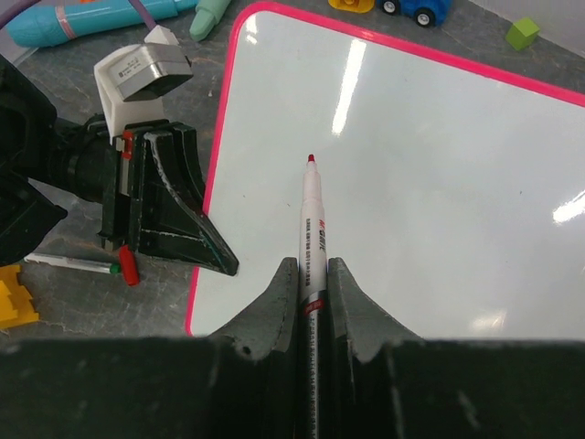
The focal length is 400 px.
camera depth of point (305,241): 14 cm.
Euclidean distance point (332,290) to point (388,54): 16 cm.
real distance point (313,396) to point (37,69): 59 cm.
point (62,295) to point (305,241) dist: 38 cm.
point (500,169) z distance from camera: 22 cm.
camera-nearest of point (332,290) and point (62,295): Point (332,290).
